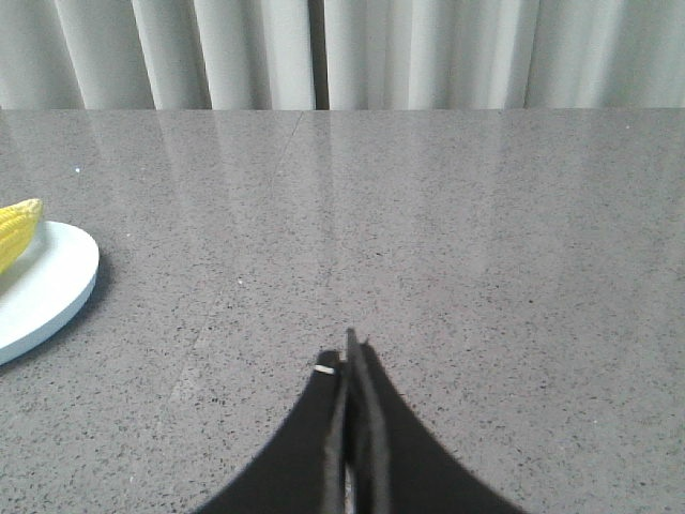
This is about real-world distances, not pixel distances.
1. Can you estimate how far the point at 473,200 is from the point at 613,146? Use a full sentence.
The actual distance between the point at 613,146 and the point at 473,200 is close to 21.7 centimeters.
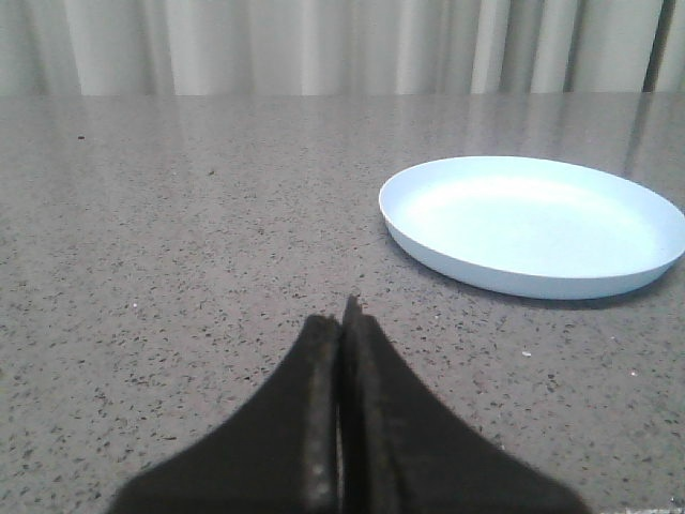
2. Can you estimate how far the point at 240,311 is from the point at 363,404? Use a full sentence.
The actual distance between the point at 363,404 and the point at 240,311 is close to 18.6 centimeters.
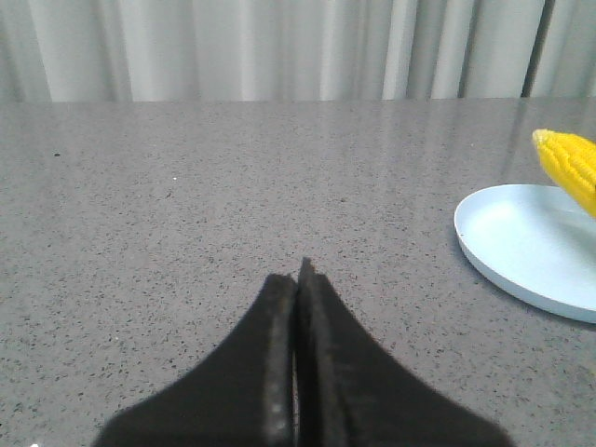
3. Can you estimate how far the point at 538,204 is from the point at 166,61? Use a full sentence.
The actual distance between the point at 166,61 and the point at 538,204 is close to 56.0 centimeters.
